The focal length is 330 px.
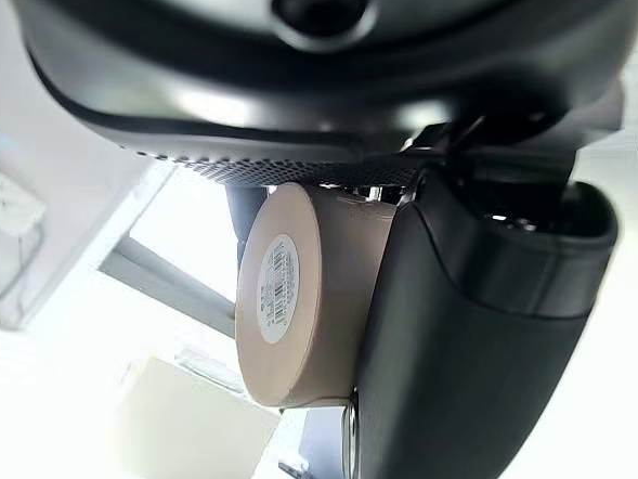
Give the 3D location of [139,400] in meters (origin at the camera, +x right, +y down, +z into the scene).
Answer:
(-0.247, 0.221, 0.448)

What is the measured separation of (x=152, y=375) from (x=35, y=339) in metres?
0.238

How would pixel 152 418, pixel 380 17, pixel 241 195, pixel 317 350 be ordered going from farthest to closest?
1. pixel 152 418
2. pixel 241 195
3. pixel 317 350
4. pixel 380 17

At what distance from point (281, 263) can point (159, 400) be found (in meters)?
0.477

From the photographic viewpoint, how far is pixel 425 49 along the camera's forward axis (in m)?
0.044

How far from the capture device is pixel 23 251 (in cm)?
55.6

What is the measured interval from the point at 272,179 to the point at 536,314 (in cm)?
6.8

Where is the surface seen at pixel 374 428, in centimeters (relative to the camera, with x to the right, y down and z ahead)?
(1.1, 3.9, 6.5)

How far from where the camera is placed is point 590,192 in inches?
2.27

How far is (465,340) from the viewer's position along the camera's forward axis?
0.053 metres

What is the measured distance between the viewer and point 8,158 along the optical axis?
53.4 centimetres

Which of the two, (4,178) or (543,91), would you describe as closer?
(543,91)

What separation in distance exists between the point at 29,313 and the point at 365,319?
0.719 metres

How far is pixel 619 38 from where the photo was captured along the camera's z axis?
4.1 cm

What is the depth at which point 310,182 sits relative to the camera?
0.290ft

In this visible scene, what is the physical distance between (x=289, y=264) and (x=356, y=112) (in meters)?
0.042

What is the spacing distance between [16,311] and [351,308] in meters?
0.715

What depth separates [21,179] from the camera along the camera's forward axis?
546 millimetres

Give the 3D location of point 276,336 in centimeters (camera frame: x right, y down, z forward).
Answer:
(-1.1, 2.4, 8.1)

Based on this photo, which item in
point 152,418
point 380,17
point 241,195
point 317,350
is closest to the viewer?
point 380,17

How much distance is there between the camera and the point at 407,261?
60 mm

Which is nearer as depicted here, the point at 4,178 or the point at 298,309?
the point at 298,309

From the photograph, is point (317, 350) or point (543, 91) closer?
point (543, 91)
